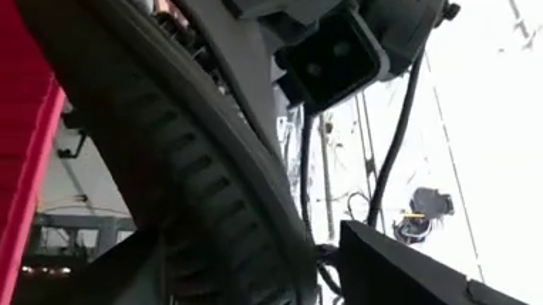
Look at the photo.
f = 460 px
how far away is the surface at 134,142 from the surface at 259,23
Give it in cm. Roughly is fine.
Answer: 12
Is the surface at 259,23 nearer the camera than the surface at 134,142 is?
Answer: no
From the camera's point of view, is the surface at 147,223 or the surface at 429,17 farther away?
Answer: surface at 429,17
